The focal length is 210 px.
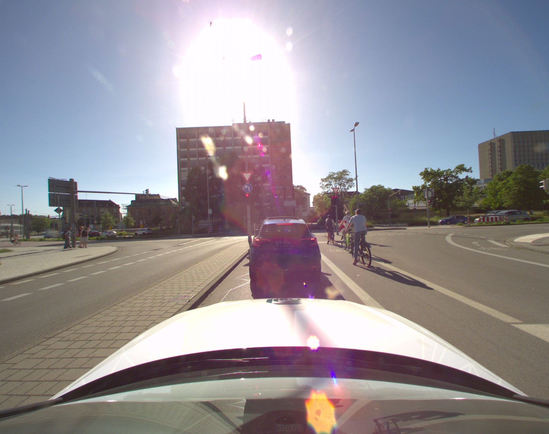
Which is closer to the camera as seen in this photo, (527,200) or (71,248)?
(71,248)

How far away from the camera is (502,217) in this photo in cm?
2218

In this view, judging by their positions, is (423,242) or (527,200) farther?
(527,200)

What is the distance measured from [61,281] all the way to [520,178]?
2825 inches

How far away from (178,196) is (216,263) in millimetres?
81250

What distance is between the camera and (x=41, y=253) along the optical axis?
15909 mm

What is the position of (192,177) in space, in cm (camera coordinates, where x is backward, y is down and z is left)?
(-5103, -918, 1948)

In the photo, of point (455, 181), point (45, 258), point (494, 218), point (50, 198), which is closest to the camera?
point (45, 258)

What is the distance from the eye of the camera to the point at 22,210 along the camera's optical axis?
5977 cm

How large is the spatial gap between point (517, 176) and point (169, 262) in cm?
6946

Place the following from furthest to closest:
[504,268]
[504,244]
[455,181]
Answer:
[455,181] → [504,244] → [504,268]

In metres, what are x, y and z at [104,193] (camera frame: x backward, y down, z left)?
(-22.49, -2.40, 17.57)

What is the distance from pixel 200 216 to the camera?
47752 millimetres

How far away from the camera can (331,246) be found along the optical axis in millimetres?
11205

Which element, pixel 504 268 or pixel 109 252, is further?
pixel 109 252

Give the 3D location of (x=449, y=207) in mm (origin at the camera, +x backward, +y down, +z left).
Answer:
(-46561, -2066, -39261)

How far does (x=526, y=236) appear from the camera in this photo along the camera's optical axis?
11.3 meters

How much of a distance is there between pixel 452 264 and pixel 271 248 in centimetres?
583

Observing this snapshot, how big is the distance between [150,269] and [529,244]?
15724mm

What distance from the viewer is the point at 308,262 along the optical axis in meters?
4.93

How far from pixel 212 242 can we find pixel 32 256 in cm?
1101

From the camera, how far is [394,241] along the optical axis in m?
12.5

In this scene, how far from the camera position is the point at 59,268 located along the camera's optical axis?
28.5 ft
